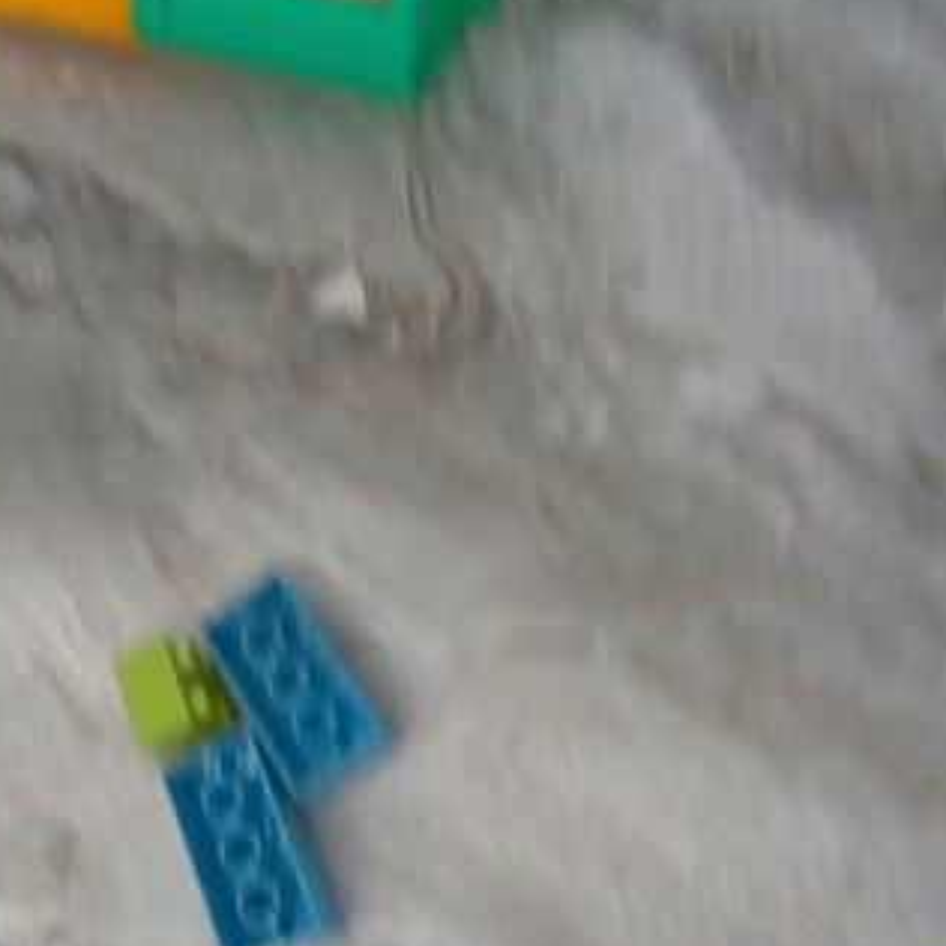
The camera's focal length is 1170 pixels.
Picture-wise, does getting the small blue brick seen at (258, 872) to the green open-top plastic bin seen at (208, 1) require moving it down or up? Up
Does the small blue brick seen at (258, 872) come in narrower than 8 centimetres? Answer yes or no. Yes
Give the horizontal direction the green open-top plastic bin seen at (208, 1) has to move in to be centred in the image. Right
